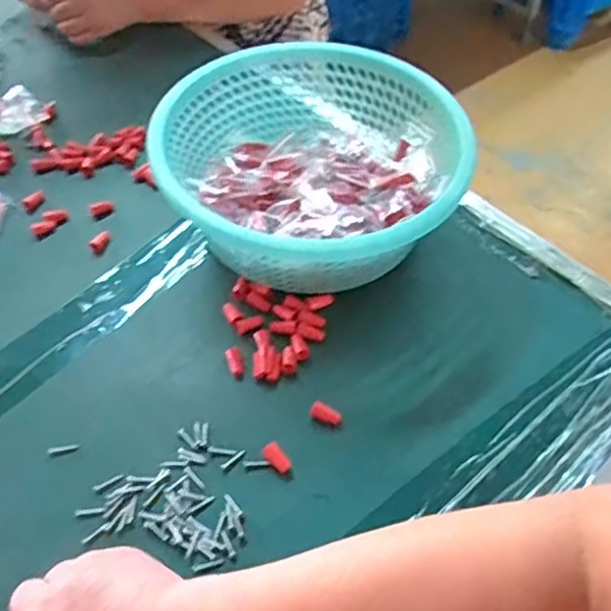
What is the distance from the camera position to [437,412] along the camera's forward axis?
0.49 meters

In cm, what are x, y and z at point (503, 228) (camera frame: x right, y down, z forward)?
(19.0, -7.4, 59.4)

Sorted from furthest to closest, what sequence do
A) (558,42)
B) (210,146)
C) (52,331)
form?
1. (558,42)
2. (210,146)
3. (52,331)

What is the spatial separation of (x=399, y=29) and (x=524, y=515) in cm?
215.8

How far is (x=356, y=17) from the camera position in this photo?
2.08m

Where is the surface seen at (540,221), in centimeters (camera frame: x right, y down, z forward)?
(66.4, -23.7, 175.2)

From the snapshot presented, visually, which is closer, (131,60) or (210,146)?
(210,146)

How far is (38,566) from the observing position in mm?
423

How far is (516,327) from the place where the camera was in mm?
533

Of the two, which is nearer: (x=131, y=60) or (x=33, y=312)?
(x=33, y=312)

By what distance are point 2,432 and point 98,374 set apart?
0.09m

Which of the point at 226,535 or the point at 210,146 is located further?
the point at 210,146

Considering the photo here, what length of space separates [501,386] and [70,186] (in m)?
0.49

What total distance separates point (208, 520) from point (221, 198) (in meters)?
0.28

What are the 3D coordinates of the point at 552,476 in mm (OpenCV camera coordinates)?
(177, 123, 444)

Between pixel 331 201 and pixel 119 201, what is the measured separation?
0.796ft

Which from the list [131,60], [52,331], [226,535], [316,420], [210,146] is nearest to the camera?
[226,535]

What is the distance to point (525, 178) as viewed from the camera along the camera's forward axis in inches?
68.94

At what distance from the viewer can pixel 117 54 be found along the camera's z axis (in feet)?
2.73

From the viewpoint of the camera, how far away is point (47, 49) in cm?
84.2

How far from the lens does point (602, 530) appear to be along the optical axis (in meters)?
0.25

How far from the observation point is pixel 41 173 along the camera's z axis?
0.69 m

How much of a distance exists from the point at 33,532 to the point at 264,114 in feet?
1.45
